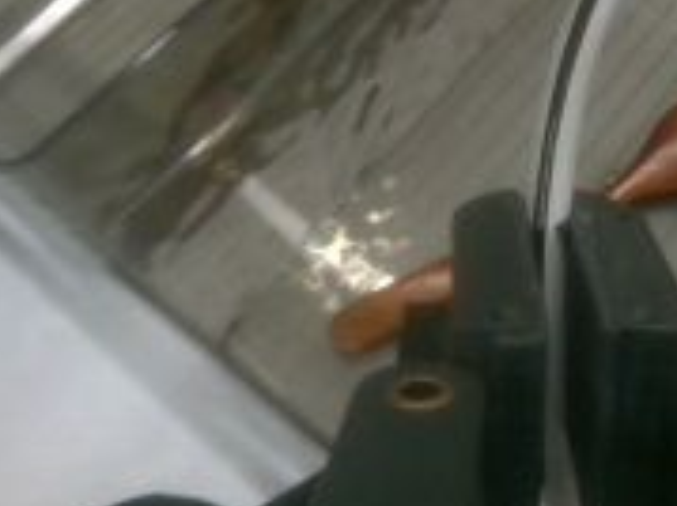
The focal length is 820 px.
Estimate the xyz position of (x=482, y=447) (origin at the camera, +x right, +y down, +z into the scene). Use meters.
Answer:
(0.012, 0.016, 0.066)

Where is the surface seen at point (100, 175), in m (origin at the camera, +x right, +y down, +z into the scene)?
(-0.070, -0.024, 0.259)

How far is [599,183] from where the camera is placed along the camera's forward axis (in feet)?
0.901

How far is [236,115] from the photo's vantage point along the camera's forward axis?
231 millimetres

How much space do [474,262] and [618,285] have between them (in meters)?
0.015

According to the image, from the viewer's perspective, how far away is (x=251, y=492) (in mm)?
261

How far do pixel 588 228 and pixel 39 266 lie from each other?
10.30 inches

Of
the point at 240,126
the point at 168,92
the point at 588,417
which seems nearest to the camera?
the point at 588,417

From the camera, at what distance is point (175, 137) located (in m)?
0.271

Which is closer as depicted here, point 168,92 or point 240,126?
point 240,126

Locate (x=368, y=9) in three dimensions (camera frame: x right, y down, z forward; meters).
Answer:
(0.010, -0.075, 0.251)

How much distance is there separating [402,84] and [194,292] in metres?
0.097

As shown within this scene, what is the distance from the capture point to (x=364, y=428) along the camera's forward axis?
0.067 meters

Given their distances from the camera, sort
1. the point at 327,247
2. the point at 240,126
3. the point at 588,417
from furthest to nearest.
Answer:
the point at 327,247, the point at 240,126, the point at 588,417

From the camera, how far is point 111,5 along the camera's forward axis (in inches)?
14.16

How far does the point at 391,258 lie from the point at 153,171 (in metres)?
0.082

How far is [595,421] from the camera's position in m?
0.076

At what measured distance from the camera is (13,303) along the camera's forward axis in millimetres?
308

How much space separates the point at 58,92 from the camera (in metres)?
0.344

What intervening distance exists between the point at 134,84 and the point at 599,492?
7.92 inches

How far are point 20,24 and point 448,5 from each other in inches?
7.35

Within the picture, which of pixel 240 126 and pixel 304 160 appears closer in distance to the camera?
pixel 240 126

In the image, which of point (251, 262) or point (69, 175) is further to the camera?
point (251, 262)
